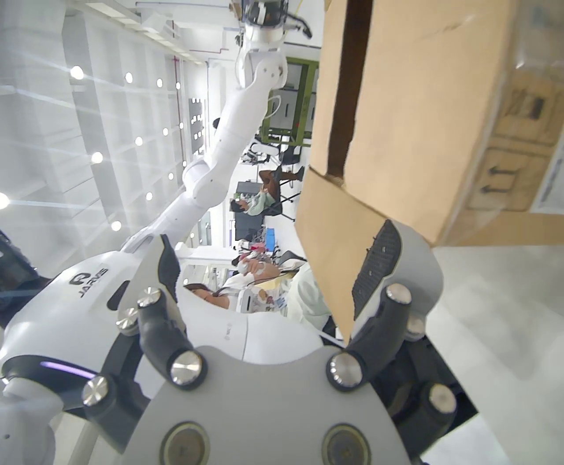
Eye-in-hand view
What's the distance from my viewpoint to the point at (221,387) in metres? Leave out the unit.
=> 0.055
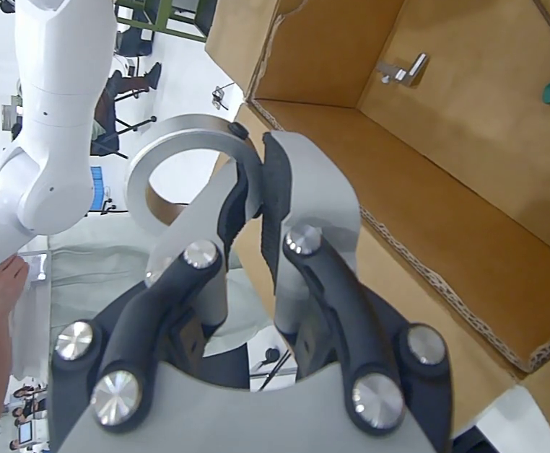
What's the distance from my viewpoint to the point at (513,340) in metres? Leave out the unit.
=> 0.183
